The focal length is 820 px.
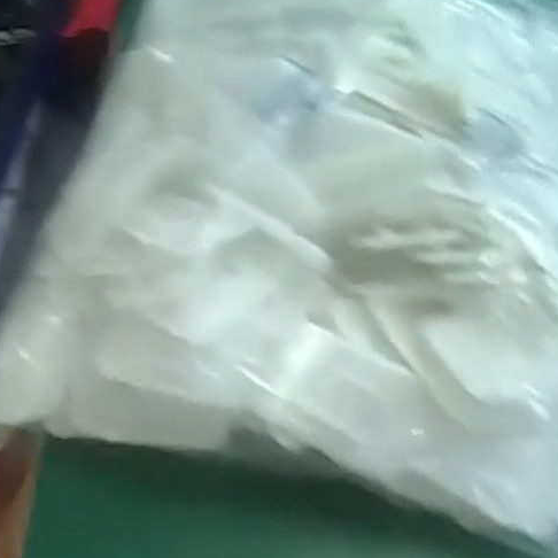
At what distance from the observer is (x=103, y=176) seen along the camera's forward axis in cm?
37.3

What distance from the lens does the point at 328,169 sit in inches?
14.28

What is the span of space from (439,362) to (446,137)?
0.325 feet

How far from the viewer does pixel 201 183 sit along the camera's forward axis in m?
0.351

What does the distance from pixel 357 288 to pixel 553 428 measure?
0.316 ft

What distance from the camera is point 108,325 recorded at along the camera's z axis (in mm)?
344

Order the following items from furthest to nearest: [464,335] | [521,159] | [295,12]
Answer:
[295,12], [521,159], [464,335]

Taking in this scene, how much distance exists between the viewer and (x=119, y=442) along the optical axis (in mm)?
345

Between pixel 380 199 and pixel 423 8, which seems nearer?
pixel 380 199

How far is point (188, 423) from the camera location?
33.4 centimetres

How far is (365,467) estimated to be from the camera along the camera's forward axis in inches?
13.48

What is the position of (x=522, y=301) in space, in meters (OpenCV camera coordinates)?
(0.090, 0.008, 0.317)

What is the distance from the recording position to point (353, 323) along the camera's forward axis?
34.0 cm

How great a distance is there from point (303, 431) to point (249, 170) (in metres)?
0.112

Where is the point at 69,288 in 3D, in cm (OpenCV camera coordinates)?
(-9.2, 0.4, 35.4)

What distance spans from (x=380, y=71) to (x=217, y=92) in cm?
7.7

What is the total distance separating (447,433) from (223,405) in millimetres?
90

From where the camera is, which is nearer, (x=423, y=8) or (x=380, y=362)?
(x=380, y=362)

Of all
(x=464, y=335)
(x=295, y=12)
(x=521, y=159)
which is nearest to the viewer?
(x=464, y=335)

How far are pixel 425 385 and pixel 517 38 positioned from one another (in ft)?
0.660

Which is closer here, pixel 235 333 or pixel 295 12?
pixel 235 333

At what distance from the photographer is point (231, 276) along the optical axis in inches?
13.69

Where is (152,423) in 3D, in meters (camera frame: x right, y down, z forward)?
(-0.053, 0.059, 0.338)
